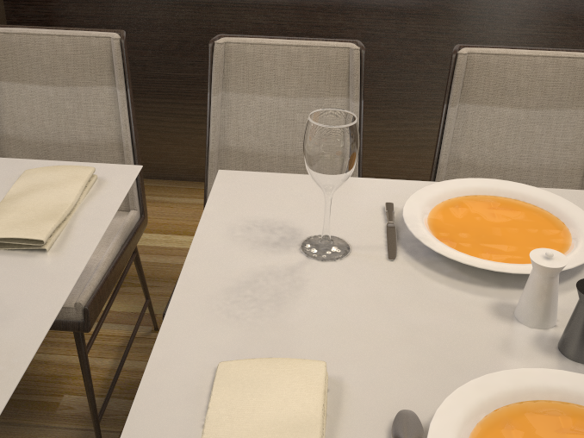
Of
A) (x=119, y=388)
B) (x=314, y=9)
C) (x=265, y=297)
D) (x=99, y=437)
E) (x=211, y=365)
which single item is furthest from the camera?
(x=314, y=9)

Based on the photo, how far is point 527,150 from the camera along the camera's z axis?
1.82 meters

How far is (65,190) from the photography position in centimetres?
137

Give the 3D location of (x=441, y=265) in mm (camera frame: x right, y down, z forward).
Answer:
(237, 73, 1219)

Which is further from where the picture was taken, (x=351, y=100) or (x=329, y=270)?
(x=351, y=100)

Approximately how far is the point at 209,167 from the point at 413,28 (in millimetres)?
1231

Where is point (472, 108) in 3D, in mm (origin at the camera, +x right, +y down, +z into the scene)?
(423, -260, 1799)

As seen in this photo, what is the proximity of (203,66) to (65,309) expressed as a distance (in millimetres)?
1542

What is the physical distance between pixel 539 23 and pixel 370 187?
161 centimetres

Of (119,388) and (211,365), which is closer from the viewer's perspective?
(211,365)

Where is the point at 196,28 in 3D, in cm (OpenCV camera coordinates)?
(-35, -71, 283)

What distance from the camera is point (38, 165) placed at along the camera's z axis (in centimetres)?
149

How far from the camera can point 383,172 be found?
3.06 metres

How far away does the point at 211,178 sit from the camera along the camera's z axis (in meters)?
1.90

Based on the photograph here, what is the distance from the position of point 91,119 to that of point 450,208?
3.15 feet

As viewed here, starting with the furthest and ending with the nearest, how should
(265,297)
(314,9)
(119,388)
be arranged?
(314,9) → (119,388) → (265,297)

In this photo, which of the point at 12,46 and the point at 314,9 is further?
the point at 314,9

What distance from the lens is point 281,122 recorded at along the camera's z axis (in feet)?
6.01

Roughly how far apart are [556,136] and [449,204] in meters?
0.59

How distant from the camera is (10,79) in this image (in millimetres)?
1849

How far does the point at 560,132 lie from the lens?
180cm

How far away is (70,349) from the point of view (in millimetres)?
2187

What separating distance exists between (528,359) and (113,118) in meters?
1.22
